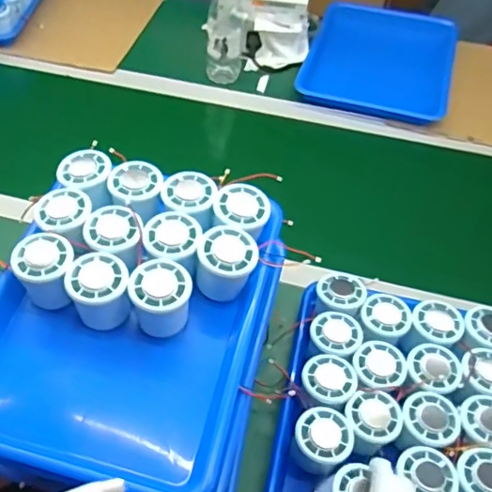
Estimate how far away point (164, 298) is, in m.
0.477
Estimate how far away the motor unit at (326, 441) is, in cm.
54.8
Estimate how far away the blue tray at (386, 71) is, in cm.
97.2
